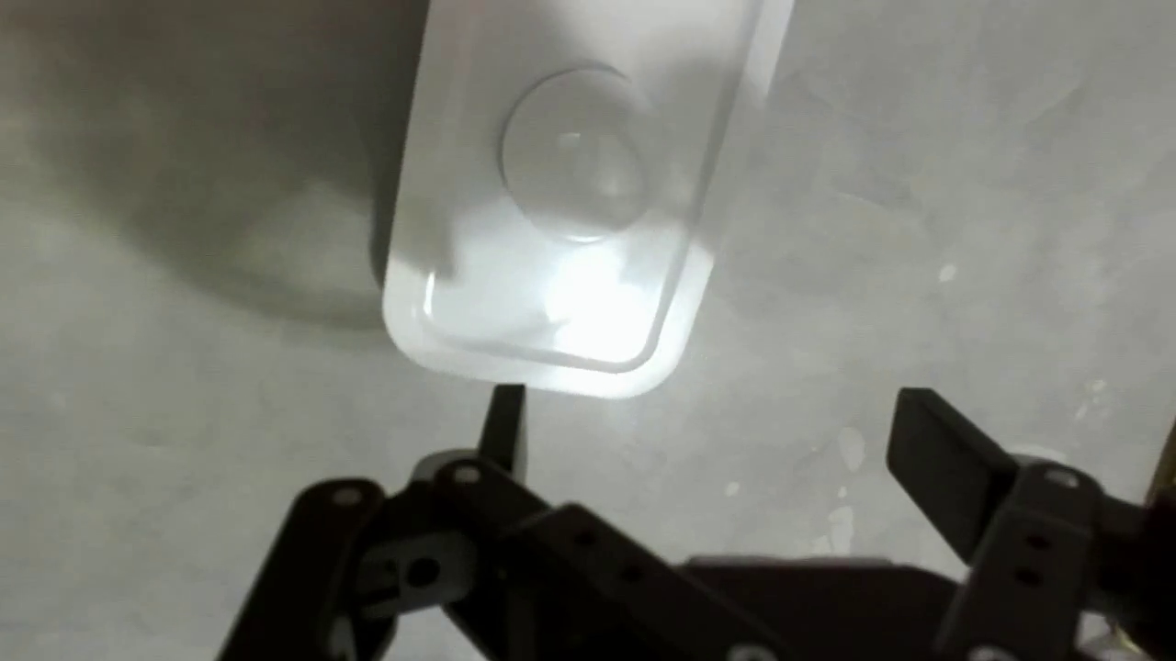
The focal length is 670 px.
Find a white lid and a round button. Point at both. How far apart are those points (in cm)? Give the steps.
White lid: at (590, 99), depth ≈ 23.5 cm
Round button: at (582, 139), depth ≈ 23.9 cm
Difference across the image ≈ 1.3 cm
Depth difference = 23.9 - 23.5 = 0.4 cm
Distance = √(difference across the image² + depth difference²) = √(1.3² + 0.4²) = 1.4 cm
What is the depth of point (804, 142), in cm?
25.4
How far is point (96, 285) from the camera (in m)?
0.233
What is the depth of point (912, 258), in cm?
27.8
